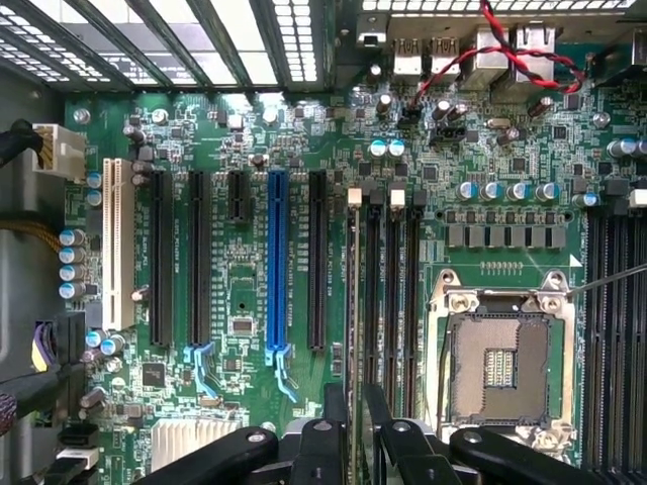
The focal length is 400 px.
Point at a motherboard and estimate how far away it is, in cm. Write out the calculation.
Position in the image: (277, 247)
Edges: (61, 291), (610, 267)
Apparent span = √((610 − 61)² + (291 − 267)²) = 550 px
Physical span ≈ 28.4 cm
Distance from the camera = focal length × physical span ÷ apparent span = 400 × 28.4 ÷ 550 = 20.7 cm
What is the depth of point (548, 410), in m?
0.206
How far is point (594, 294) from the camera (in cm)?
20.0
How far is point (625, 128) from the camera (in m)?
0.203
